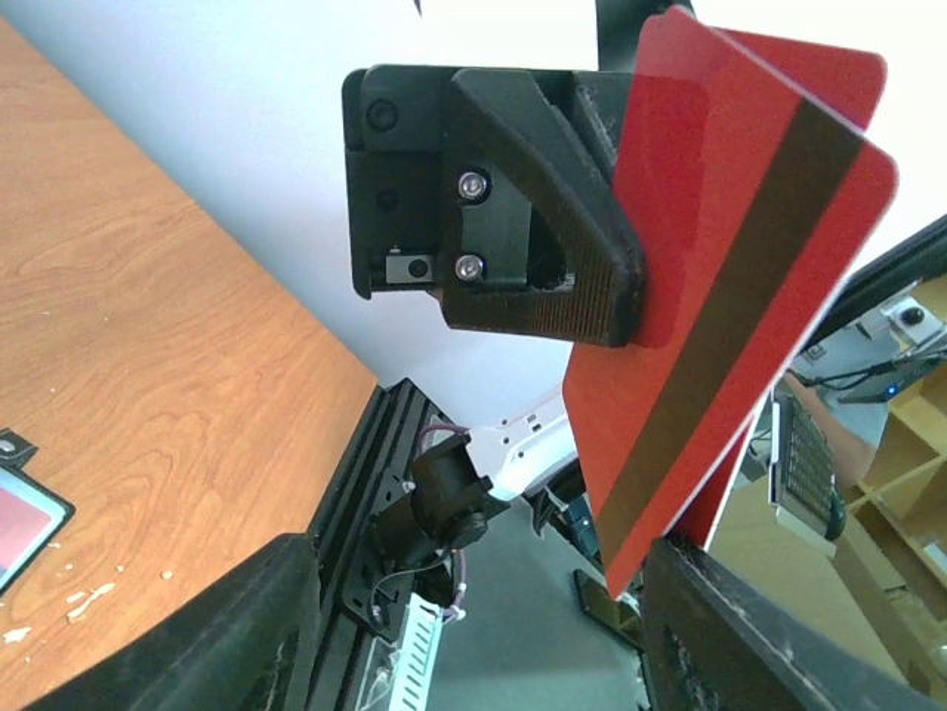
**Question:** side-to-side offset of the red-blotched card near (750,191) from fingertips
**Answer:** That's 0.032 m right.

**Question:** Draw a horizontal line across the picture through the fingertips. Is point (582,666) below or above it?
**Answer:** Point (582,666) appears below the fingertips in the picture.

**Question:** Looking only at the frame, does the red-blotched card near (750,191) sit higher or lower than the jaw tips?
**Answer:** In the frame, the red-blotched card near (750,191) appears higher than the jaw tips.

